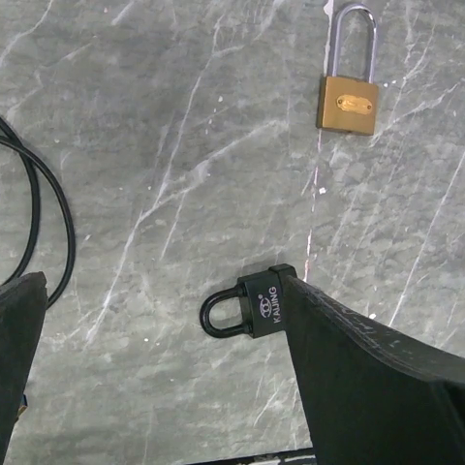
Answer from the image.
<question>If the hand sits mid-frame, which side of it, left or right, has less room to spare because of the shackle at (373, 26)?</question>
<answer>right</answer>
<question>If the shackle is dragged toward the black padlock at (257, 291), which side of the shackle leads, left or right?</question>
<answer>left</answer>
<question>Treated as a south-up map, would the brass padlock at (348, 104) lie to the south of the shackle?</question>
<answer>no</answer>
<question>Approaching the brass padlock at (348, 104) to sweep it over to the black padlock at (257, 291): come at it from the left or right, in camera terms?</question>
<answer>right</answer>
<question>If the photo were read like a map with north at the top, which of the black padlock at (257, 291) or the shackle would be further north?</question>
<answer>the shackle</answer>
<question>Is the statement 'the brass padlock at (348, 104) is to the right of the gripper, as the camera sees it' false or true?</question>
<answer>true</answer>
